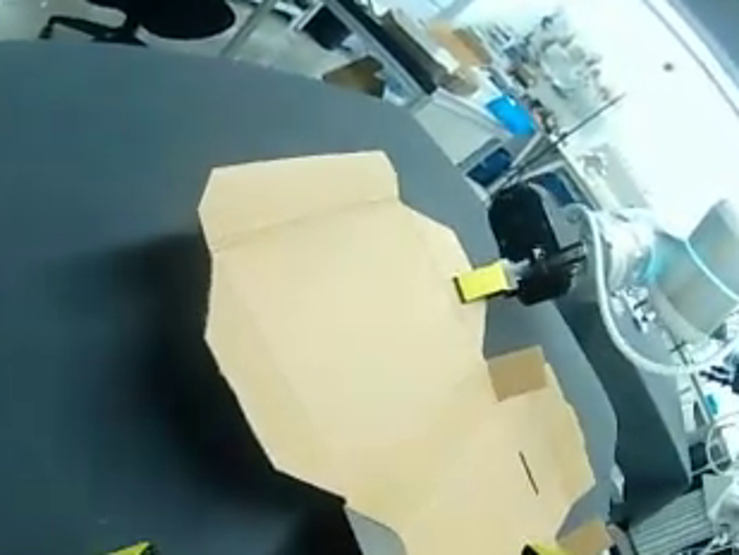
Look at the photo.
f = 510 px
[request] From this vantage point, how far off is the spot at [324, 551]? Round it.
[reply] Looks like 24 cm.
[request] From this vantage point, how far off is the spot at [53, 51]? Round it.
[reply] Looks like 33 cm.
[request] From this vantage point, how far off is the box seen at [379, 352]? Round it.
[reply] Looks like 30 cm.
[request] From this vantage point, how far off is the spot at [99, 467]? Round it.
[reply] Looks like 19 cm.
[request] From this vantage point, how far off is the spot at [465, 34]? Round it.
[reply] Looks like 158 cm.
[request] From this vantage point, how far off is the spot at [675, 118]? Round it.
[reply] Looks like 395 cm.
